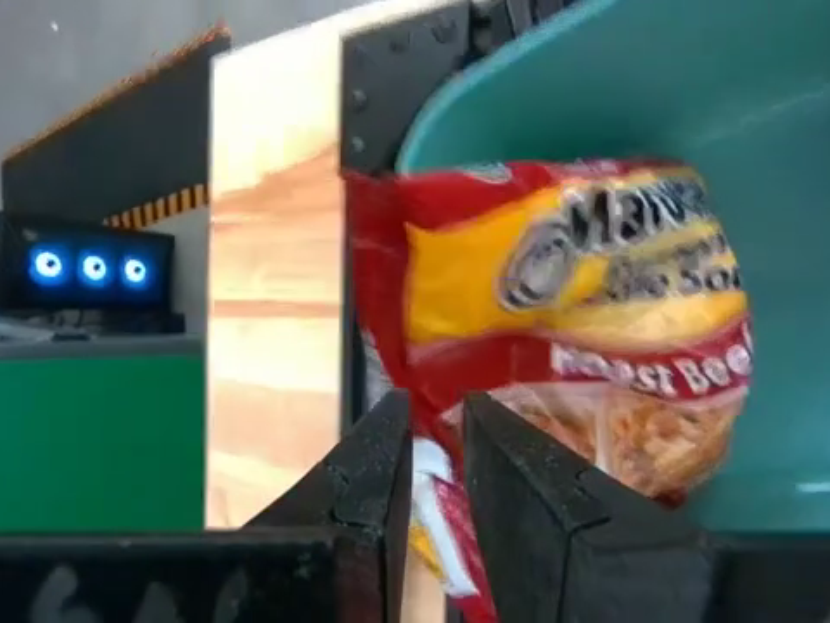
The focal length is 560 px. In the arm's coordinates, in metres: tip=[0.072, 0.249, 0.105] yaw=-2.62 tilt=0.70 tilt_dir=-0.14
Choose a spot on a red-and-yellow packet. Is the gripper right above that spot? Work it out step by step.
Red-and-yellow packet: pixel (562, 329)
Spot straight below the gripper: (586, 385)
Gap right in the picture ≈ 0.016 m (measured in the arm's xy plane; from this camera angle, the point appears left of the landing spot)
Gap up in the picture ≈ 0.017 m
Picture right, in the arm's axes = (cos(yaw), sin(yaw)) = (cos(-2.62), sin(-2.62)) = (-0.867, -0.498)
Picture up, in the arm's axes = (-sin(yaw), cos(yaw)) = (0.498, -0.867)
Move = gap right × picture right + gap up × picture up = 0.016 × (-0.867, -0.498) + 0.017 × (0.498, -0.867) = (-0.005, -0.023) m
Target = tip + move = (0.072, 0.249) + (-0.005, -0.023) = (0.067, 0.226) m
Distance to move = √((-0.005)² + (-0.023)²) = 0.024 m
Lined up (within 0.02 m)? 0.024 ≥ 0.02, so no
